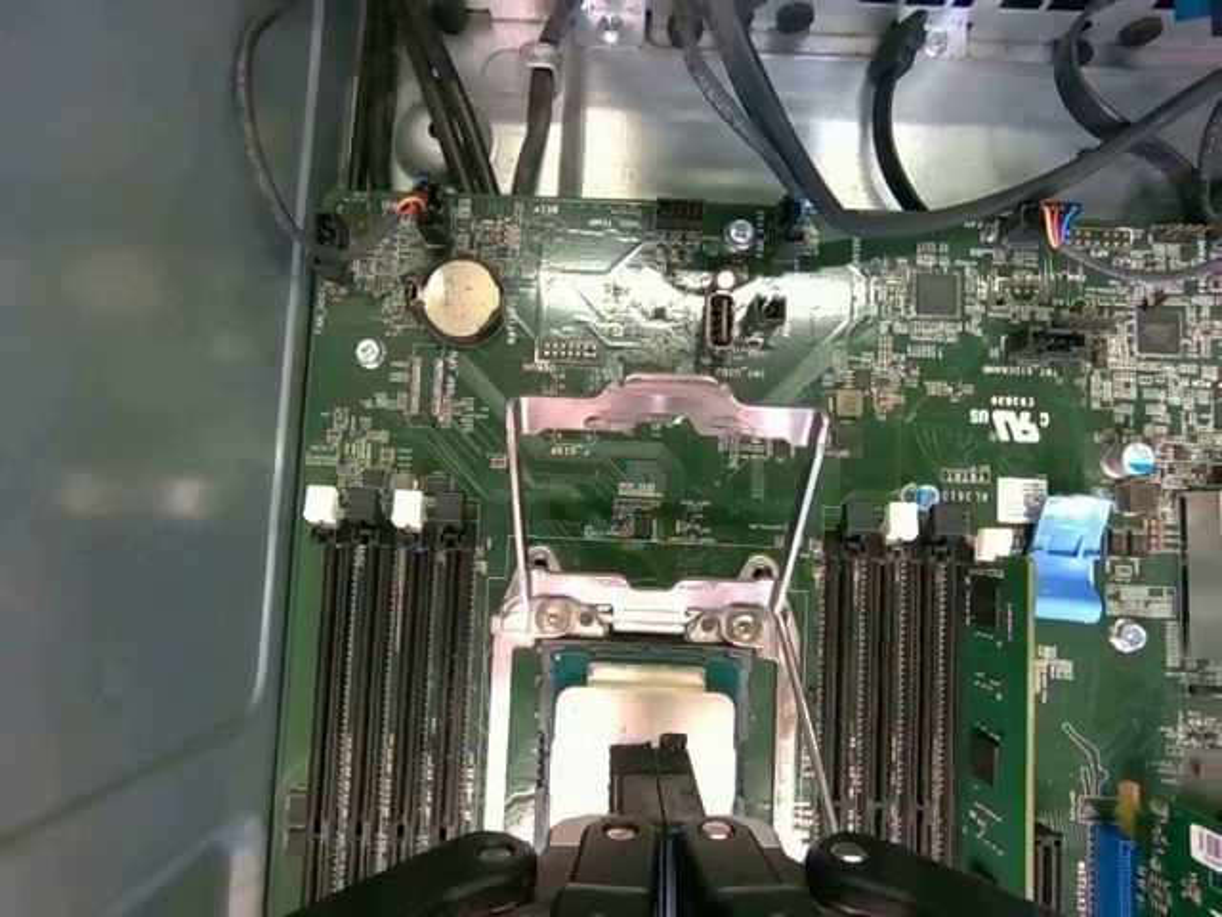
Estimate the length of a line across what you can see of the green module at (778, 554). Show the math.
Physical size ≈ 22.3 cm
Opposite edges: (297, 553), (1183, 555)
Size in the image = √((1183 - 297)² + (555 - 553)²) = 886 px
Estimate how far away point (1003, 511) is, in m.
0.191
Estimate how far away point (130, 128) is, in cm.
12.5
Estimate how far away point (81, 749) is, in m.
0.121
